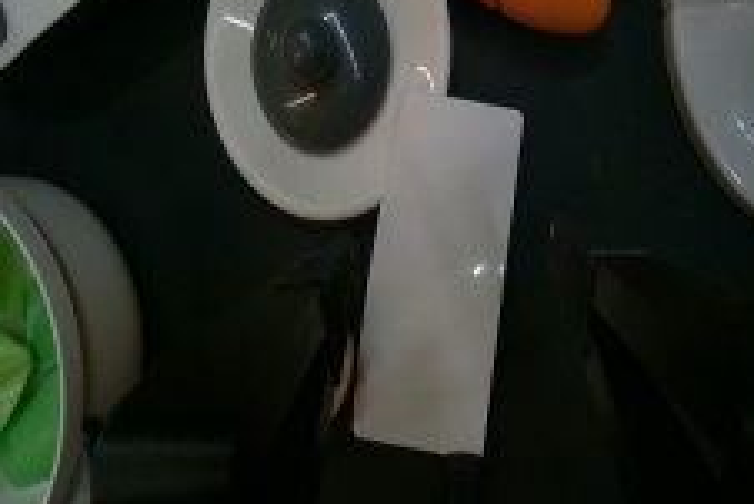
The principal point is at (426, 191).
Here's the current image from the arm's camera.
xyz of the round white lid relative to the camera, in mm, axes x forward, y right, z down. (203, -39, -41)
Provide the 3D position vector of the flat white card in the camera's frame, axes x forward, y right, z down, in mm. (210, 6, 27)
